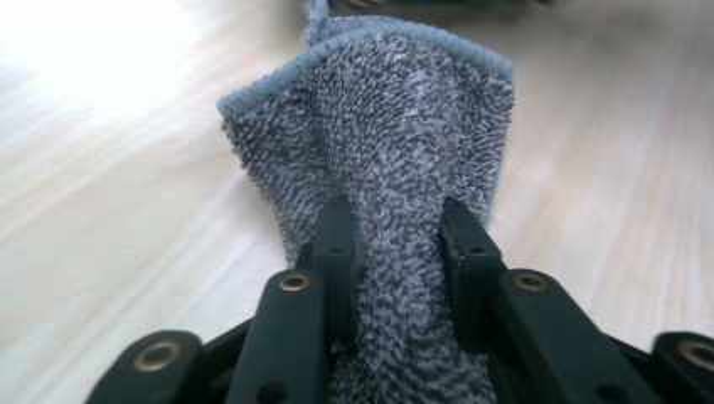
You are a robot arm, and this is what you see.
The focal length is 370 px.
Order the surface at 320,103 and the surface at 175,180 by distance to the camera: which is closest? surface at 320,103
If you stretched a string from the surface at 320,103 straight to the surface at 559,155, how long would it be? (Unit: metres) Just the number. 0.111
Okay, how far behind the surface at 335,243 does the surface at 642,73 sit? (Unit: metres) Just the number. 0.113
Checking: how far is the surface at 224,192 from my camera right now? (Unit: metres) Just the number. 0.128
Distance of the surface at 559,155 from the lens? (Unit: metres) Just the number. 0.154
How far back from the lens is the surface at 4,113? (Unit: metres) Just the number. 0.132
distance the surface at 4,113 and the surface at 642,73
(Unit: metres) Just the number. 0.284
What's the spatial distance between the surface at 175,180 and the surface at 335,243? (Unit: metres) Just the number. 0.080
